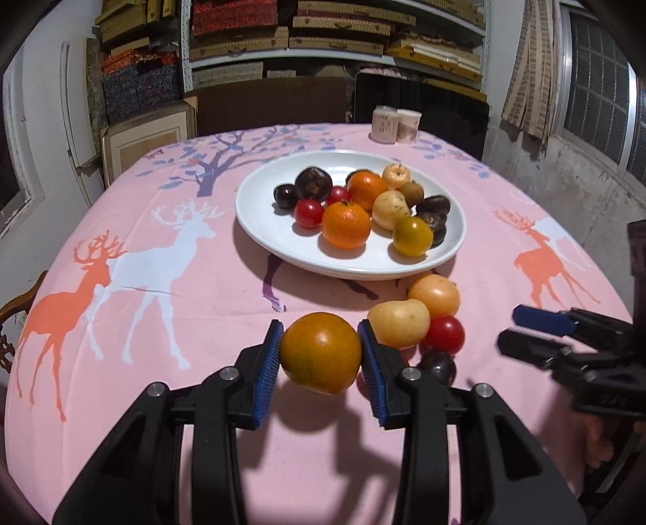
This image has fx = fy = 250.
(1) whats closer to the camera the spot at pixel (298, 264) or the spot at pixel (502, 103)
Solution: spot at pixel (298, 264)
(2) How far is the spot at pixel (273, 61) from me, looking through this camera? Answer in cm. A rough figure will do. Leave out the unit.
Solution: 100
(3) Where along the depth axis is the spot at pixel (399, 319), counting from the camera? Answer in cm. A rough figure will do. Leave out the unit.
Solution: 14
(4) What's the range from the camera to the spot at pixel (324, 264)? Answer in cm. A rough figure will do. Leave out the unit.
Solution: 18
